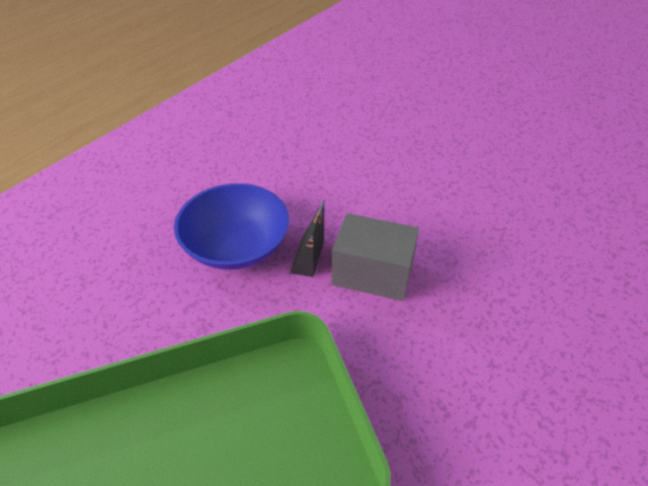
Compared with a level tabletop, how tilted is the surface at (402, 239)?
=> 0°.
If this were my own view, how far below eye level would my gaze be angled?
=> 47°.
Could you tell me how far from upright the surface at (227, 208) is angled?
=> 41°.
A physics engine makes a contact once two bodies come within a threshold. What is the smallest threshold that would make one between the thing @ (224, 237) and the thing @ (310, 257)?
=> 0.015 meters.
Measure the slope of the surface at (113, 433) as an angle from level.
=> 0°.
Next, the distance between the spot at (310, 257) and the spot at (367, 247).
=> 0.046 meters.
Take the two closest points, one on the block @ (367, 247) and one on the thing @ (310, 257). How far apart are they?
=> 0.016 meters.
